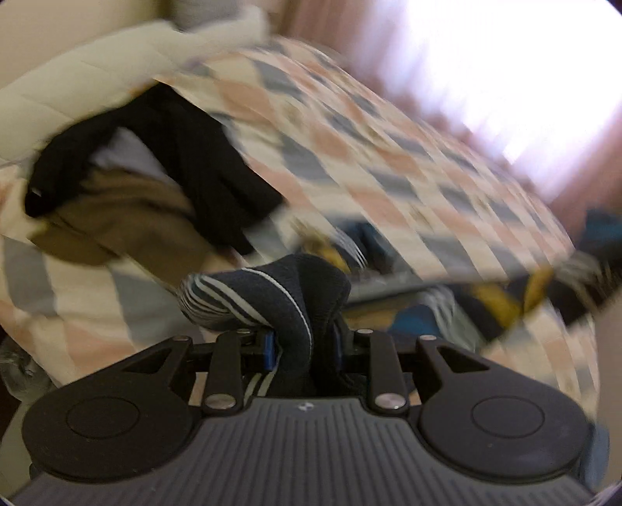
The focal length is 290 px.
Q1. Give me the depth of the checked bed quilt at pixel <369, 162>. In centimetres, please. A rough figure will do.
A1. 85

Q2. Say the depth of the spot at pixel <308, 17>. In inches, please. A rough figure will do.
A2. 57

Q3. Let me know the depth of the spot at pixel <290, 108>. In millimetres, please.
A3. 730

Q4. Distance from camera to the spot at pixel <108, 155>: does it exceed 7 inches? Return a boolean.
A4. True

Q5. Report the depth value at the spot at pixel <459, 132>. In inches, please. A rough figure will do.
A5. 63

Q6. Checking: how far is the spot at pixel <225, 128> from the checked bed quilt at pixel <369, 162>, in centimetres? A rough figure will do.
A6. 45

